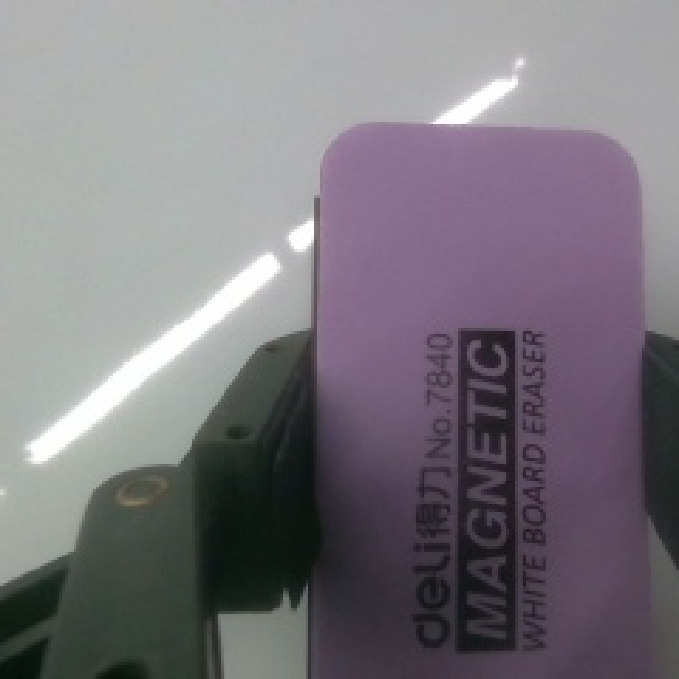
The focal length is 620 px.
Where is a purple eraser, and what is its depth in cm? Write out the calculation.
Location: (482, 570)
Edge pixels: (318, 401), (637, 401)
Size in pixels = 637 - 318 = 319 px
Real size: about 4.4 cm
Distance from the camera = focal length * real size / size in pixels = 620 * 4.4 / 319 = 8.6 cm
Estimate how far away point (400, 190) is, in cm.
8.8
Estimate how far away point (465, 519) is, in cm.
8.3
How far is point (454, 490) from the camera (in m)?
0.083
